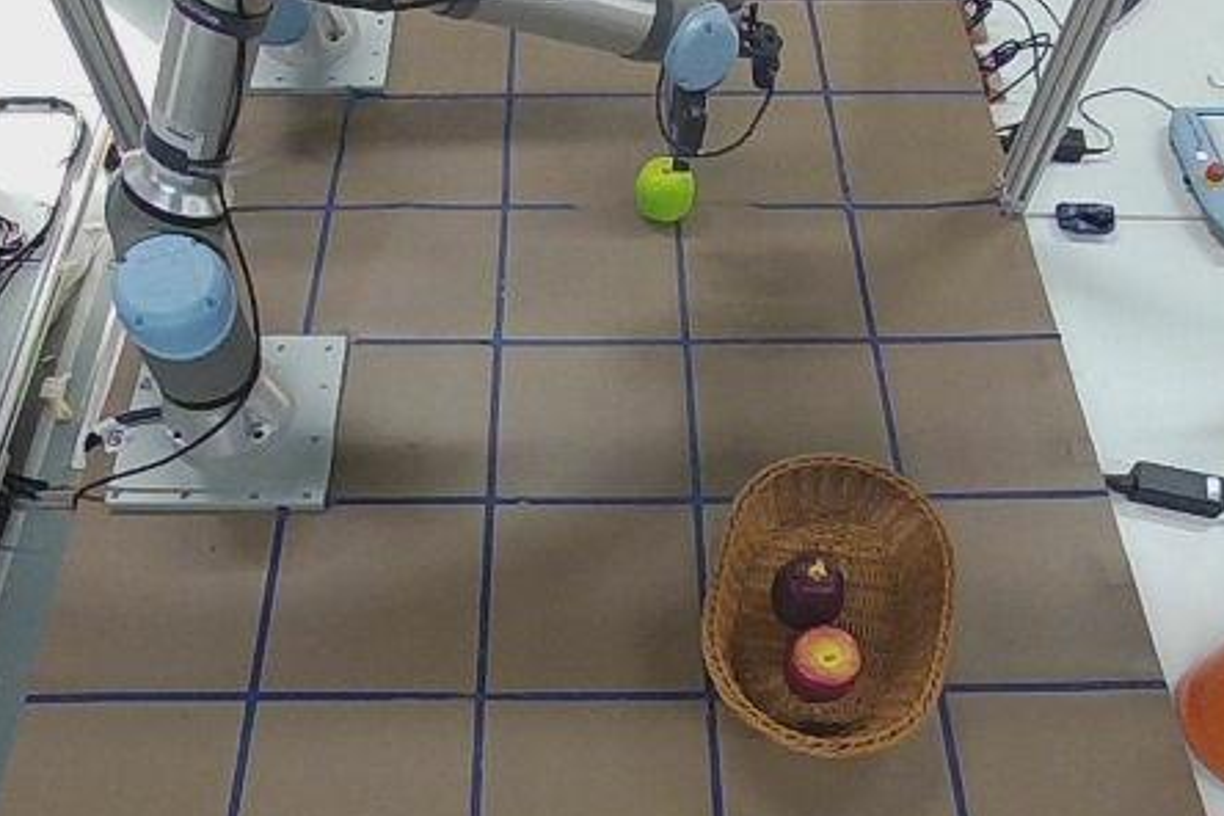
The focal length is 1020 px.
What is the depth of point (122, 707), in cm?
105.7
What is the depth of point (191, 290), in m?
1.027
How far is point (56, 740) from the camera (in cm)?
103.7
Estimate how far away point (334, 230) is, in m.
1.400
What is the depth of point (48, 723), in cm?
105.0
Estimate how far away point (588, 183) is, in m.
1.448
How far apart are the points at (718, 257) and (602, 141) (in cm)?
28.3
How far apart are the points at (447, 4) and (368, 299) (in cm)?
52.5
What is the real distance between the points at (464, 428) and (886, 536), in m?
0.509
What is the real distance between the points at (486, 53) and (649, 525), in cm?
88.7
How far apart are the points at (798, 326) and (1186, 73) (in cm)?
95.4
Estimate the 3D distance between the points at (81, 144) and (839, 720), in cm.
231.5
